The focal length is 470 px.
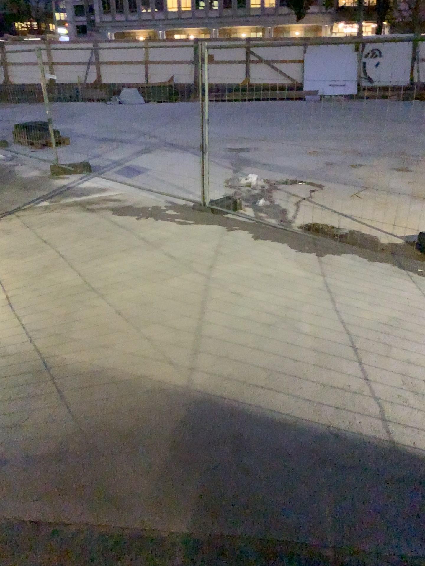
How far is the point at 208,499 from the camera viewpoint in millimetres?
1715

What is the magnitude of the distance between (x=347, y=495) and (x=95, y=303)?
2248 mm

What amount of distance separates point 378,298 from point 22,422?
2408 mm

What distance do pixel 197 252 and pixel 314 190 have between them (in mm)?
1335

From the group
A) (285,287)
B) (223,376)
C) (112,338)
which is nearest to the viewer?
(223,376)

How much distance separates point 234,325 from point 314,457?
4.05 feet

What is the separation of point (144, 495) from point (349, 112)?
358cm

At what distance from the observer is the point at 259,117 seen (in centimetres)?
483

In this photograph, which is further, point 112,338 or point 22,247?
point 22,247

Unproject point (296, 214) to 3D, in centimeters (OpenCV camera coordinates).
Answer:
(88, -65, 486)

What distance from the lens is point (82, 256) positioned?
14.4 ft

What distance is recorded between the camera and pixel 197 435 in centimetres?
205

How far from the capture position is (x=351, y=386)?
7.73 ft

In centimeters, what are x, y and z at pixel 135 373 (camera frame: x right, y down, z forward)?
(-41, 52, 253)

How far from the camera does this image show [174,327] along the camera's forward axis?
3.03 meters

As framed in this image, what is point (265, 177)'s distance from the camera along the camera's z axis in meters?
4.98

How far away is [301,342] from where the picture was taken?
280 centimetres

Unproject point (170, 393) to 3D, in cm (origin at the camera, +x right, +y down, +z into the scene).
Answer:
(-21, 59, 236)

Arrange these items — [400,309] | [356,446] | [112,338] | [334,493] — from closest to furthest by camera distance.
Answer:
[334,493] → [356,446] → [112,338] → [400,309]

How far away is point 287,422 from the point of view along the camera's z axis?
212 cm

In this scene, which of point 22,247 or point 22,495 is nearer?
point 22,495

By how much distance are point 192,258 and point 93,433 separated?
2.35 meters

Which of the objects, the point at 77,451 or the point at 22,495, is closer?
the point at 22,495
